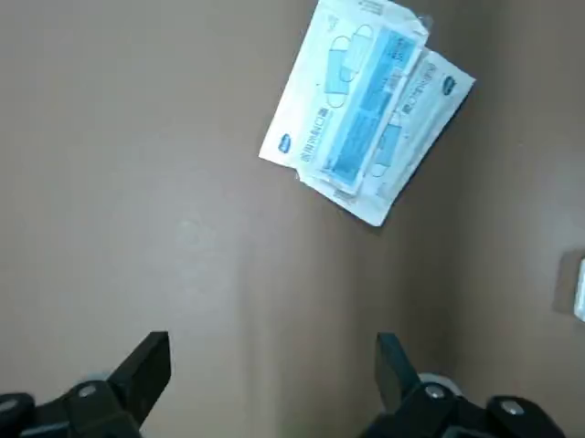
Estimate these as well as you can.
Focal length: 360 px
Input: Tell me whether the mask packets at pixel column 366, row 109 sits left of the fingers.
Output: nope
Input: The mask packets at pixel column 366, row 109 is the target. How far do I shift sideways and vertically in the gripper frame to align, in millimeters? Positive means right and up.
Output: (99, 162)
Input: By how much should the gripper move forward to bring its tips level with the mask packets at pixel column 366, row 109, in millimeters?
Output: 344
